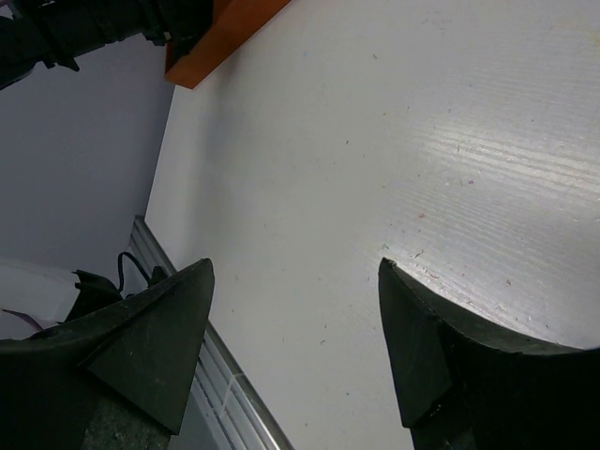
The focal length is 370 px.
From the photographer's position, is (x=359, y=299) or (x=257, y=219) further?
(x=257, y=219)

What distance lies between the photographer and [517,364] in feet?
0.160

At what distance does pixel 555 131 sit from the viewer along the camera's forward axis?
0.204 meters

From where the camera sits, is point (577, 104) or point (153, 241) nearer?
point (577, 104)

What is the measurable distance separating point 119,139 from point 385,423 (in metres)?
0.689

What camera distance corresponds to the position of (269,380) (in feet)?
1.258

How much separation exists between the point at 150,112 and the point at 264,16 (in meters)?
0.382

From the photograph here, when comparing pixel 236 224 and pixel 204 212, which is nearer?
pixel 236 224

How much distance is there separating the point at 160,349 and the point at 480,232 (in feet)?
0.662

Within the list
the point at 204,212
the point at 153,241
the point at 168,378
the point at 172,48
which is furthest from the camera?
the point at 153,241

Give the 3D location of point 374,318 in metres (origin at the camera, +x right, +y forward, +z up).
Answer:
(0.052, 0.288, -0.075)

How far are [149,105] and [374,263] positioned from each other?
620 mm

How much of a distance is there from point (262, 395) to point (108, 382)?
35.2 cm

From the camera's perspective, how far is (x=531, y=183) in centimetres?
21.1

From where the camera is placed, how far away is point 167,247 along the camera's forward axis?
64.4 cm

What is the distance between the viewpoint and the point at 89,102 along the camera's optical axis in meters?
0.662

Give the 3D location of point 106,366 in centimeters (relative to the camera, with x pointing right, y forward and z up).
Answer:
(-3.9, 7.1, -2.8)

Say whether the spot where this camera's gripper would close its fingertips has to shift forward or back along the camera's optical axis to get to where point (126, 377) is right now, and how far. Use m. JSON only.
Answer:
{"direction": "back", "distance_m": 0.071}

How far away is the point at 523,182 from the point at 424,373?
0.561 feet

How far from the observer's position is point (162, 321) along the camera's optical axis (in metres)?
0.097

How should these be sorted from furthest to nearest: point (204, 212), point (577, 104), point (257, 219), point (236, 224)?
1. point (204, 212)
2. point (236, 224)
3. point (257, 219)
4. point (577, 104)

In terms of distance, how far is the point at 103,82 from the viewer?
26.06 inches

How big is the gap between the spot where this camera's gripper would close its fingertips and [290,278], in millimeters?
228

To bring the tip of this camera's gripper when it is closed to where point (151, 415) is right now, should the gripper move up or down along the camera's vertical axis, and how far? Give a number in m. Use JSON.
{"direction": "down", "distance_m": 0.030}

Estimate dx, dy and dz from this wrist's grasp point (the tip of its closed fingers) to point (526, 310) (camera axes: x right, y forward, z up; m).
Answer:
(0.129, 0.057, -0.031)

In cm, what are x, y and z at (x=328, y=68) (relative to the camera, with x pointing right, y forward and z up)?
(2.1, 35.9, 15.0)

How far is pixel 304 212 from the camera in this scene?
36.6cm
